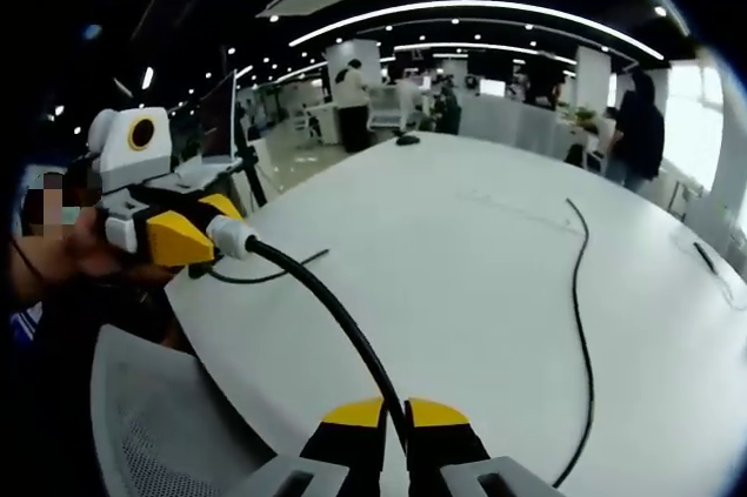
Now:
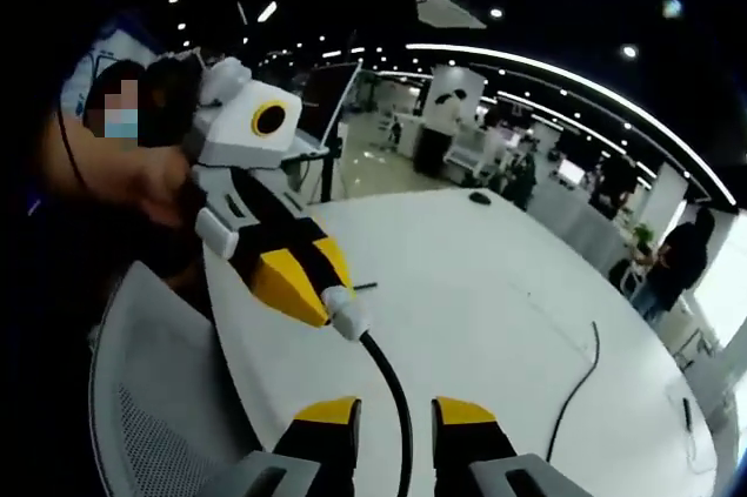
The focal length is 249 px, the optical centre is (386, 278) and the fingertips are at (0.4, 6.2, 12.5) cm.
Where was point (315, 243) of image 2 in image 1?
[201, 200]
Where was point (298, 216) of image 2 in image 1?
[185, 192]
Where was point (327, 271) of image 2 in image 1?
[211, 213]
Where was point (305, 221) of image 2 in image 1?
[192, 193]
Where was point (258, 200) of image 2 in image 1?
[148, 194]
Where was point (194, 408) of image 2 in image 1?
[199, 439]
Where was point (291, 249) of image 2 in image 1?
[175, 209]
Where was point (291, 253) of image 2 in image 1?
[175, 211]
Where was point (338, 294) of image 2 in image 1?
[219, 223]
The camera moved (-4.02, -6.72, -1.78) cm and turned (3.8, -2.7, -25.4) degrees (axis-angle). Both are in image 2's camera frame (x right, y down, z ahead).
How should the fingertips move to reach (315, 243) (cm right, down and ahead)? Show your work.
In image 1: (201, 200)
Lens distortion: too large to triangulate
Depth: about 15.0 cm
Right of the camera = (x - centre x) * depth / focal length = (315 - 386) * 15.0 / 249 = -4.3 cm
Down from the camera = (y - centre y) * depth / focal length = (243 - 278) * 15.0 / 249 = -2.1 cm
From the fingertips = (right, down, depth) - fingertips = (-4.3, -2.1, 15.0) - (0.4, 6.2, 12.5) = (-4.7, -8.3, 2.5) cm
If I closed now, would that point be between the fingertips? no
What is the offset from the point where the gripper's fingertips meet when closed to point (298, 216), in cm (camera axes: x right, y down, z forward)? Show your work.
In image 1: (185, 192)
Lens distortion: too large to triangulate
Depth: about 15.7 cm
Right of the camera: about -5.9 cm
Down from the camera: about -4.1 cm
From the fingertips = (right, down, depth) - fingertips = (-5.9, -4.1, 15.7) - (0.4, 6.2, 12.5) = (-6.3, -10.3, 3.2) cm
If I closed now, would that point be between the fingertips? no
